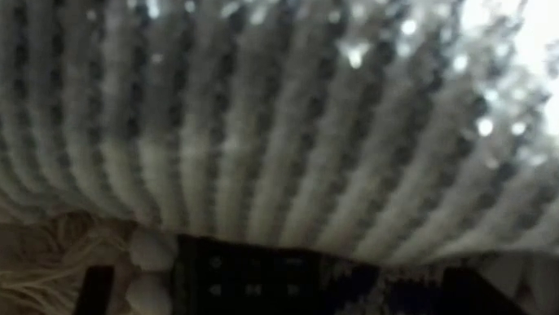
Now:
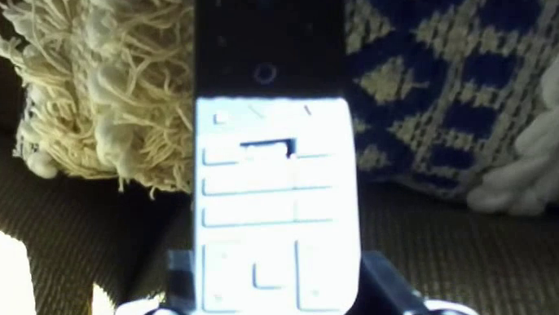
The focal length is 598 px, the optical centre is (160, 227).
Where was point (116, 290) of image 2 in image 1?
out of view
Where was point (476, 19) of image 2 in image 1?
[385, 307]
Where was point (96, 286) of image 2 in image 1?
out of view
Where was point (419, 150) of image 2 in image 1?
out of view
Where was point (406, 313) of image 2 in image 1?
on the gripper
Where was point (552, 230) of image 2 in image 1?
out of view
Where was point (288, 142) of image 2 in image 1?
out of view
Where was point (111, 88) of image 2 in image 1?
out of view
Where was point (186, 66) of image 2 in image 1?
out of view
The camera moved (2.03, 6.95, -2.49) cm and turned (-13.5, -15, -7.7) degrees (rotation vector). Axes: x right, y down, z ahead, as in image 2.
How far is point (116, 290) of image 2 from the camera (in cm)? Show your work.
Same point in image 1: out of view, so can't triangulate
Estimated depth ≈ 30.3 cm
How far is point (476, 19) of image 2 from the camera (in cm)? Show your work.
Same point in image 1: (385, 307)
Lens distortion: small
Without the rotation = (385, 307) rotated by (13.5, 15, 7.7) degrees = (579, 211)
Shift in y = 211 − 19 = 192 px
Pixels from centre = 211 − 227 = -16 px
Depth = (focal length × move down − pixels from centre × move ahead) / shift = (598 × 6.95 − (-16) × (-2.49)) / 192 = (4156.1 − 39.84) / 192 = 4116.26 / 192 = 21.4 cm
